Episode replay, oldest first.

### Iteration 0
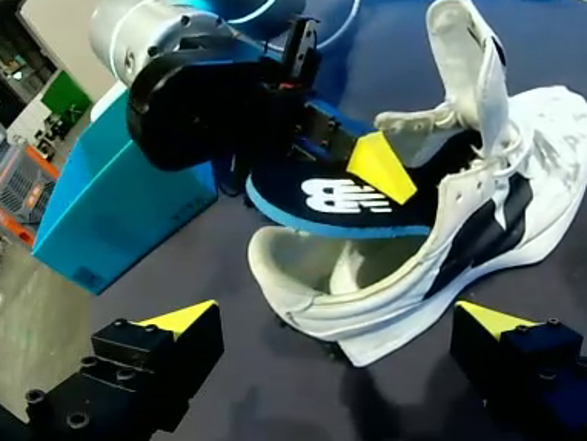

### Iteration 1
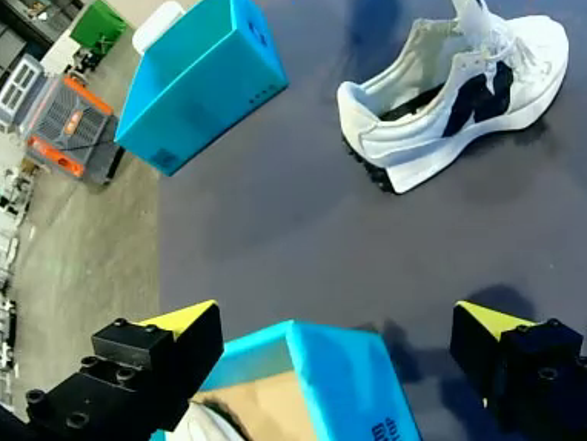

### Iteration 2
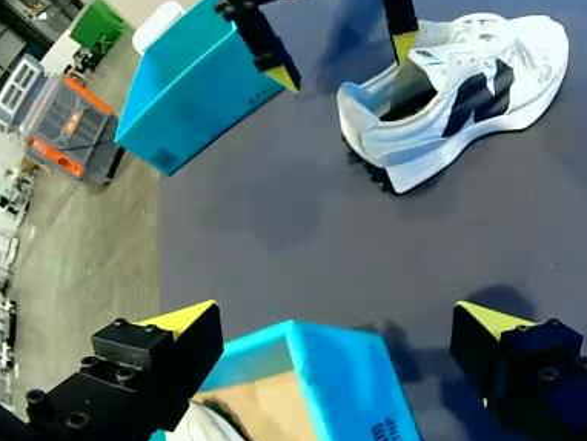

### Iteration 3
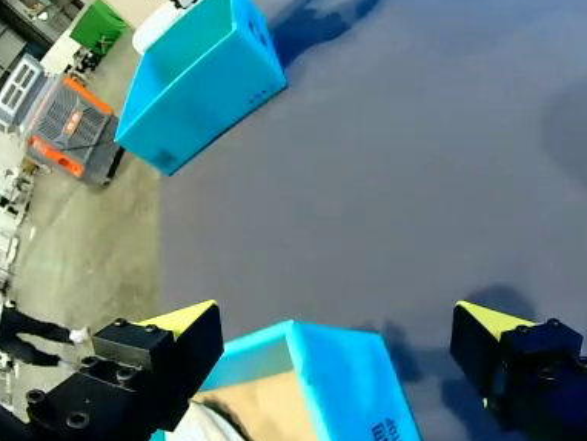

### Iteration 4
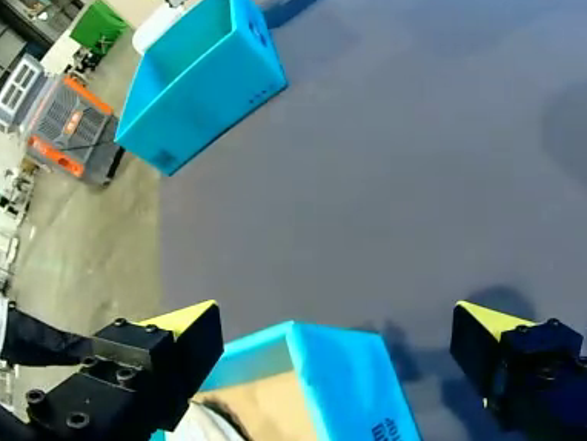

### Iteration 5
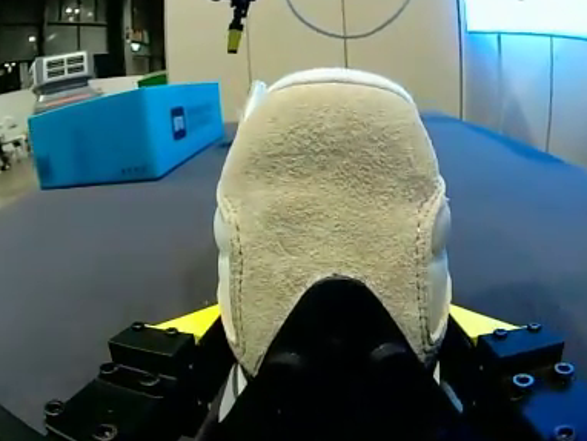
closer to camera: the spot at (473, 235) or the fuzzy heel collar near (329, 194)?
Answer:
fuzzy heel collar near (329, 194)
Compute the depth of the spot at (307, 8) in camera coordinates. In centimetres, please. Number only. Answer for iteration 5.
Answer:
198.6
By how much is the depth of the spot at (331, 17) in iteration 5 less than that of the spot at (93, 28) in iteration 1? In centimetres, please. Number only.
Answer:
290.8
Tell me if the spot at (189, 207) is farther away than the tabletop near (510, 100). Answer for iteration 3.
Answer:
yes
